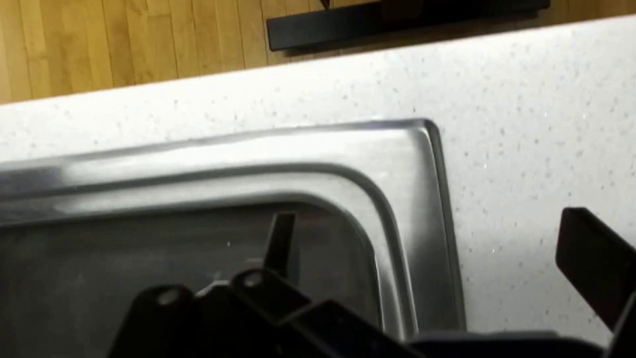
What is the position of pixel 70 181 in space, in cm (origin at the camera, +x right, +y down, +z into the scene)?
(-16.4, 0.2, 32.8)

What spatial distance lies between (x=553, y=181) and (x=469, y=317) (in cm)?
9.5

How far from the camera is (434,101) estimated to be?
0.283 meters

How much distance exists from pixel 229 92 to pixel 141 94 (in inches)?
2.35

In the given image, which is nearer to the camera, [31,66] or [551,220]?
[551,220]

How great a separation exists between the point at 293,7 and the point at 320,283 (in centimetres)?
91.5

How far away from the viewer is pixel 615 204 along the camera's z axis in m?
0.269

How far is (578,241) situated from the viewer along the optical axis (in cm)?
14.6

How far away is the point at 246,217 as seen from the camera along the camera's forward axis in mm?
441

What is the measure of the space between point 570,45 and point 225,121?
0.209 metres

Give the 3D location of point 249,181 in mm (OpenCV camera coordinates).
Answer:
(-43, 2, 309)

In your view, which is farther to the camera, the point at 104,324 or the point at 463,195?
the point at 104,324

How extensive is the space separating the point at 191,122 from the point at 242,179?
0.163 ft

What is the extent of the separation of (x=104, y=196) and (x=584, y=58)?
31.0 centimetres

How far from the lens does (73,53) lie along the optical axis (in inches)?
51.07

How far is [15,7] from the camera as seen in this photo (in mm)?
1321

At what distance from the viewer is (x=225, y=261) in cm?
45.0

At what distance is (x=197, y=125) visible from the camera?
12.26 inches

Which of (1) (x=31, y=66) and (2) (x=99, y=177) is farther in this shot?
(1) (x=31, y=66)

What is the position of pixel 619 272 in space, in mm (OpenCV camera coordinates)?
(80, 25, 125)

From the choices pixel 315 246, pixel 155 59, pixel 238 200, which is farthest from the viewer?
pixel 155 59

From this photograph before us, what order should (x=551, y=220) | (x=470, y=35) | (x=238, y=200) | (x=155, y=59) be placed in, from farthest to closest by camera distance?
(x=155, y=59), (x=470, y=35), (x=238, y=200), (x=551, y=220)

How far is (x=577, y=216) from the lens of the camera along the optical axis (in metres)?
0.147
